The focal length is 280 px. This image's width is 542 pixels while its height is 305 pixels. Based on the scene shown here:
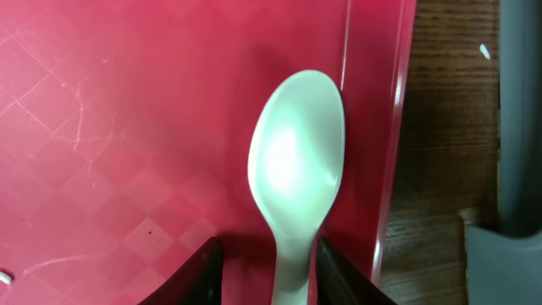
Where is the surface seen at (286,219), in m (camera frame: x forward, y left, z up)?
(0.092, -0.005, -0.022)

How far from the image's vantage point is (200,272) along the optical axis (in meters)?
0.069

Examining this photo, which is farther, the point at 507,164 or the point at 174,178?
the point at 507,164

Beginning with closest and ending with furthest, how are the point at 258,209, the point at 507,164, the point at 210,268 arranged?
1. the point at 210,268
2. the point at 258,209
3. the point at 507,164

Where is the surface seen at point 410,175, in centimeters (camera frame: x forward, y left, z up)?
(11.5, -5.8, -1.0)

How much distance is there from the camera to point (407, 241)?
0.120 m

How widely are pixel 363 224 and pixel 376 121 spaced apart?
37 mm

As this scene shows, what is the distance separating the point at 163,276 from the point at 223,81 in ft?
0.229

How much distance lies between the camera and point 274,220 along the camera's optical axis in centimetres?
9.2

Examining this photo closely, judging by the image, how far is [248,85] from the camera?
0.091 meters

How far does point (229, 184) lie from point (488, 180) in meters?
0.118

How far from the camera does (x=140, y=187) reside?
88mm

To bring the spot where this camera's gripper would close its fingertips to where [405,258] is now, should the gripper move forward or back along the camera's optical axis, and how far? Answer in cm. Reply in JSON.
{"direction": "forward", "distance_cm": 2.6}

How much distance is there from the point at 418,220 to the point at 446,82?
0.060 meters

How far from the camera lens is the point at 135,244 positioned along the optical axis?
0.298 ft

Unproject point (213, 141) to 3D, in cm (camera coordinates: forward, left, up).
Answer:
(9.1, 1.9, 0.4)

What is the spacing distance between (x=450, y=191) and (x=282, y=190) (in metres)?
0.083

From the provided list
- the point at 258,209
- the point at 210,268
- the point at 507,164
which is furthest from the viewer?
the point at 507,164

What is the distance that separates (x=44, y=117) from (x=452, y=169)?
0.152 meters

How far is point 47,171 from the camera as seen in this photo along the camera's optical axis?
82mm

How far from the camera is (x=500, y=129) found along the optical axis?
0.121m

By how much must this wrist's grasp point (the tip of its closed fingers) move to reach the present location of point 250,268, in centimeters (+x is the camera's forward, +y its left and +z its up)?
(0.6, 0.7, -0.9)

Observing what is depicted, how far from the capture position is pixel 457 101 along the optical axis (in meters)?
0.115

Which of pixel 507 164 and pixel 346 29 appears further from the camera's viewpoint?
pixel 507 164

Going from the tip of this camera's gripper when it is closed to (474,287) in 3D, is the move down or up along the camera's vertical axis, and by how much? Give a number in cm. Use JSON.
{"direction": "down", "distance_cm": 2.9}

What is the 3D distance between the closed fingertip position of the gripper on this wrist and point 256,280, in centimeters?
1.6

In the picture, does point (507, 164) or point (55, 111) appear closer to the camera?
point (55, 111)
